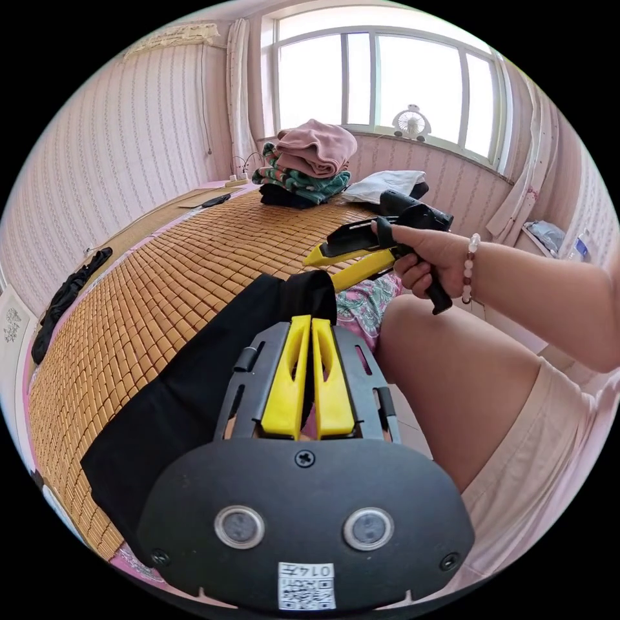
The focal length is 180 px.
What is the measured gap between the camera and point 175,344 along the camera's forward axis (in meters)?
0.278

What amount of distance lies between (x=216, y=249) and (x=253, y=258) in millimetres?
160

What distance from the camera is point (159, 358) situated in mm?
258

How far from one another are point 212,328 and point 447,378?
0.353 m

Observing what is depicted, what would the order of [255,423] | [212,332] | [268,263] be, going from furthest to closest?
[268,263]
[212,332]
[255,423]

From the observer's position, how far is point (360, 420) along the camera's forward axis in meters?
0.062

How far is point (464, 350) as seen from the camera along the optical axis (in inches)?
7.11

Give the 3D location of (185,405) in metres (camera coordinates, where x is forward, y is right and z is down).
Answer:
(0.198, -0.172, 0.122)

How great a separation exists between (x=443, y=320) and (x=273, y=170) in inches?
32.00

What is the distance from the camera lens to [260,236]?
52.6 centimetres

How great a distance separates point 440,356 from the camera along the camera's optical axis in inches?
8.22

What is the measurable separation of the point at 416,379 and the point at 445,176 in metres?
1.871

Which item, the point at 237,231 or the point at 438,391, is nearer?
the point at 438,391

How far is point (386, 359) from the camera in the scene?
311 millimetres

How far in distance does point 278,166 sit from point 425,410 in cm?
89.6

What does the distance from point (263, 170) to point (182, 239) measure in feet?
1.513

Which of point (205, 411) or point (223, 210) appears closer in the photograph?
point (205, 411)

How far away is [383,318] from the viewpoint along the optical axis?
1.106 ft

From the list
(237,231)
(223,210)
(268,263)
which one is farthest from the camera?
(223,210)

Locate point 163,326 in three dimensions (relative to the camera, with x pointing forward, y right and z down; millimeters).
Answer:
(306, -306, 20)

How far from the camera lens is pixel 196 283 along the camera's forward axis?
392mm

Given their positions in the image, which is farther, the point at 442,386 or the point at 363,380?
the point at 442,386

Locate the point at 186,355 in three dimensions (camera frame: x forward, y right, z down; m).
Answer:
(0.243, -0.195, 0.061)
